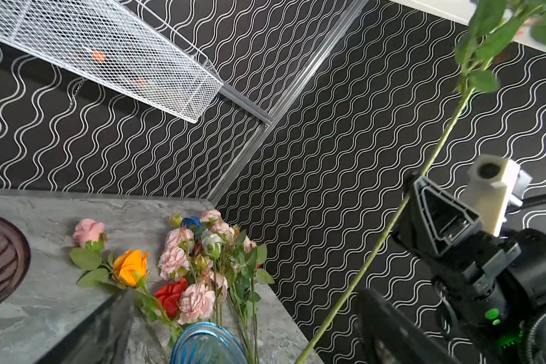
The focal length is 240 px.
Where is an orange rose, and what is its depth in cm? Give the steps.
Pixel: (130, 264)
Endpoints: (113, 265), (146, 269)
Apparent size = √((146 - 113)² + (269 - 265)²) = 33 px
True size ≈ 6.2 cm
Depth = focal length × true size / apparent size = 240 × 6.2 / 33 = 45.1 cm
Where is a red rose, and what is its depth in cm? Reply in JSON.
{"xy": [169, 294], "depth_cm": 49.9}
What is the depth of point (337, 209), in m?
0.79
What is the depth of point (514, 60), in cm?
62.3
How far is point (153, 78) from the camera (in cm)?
41.7
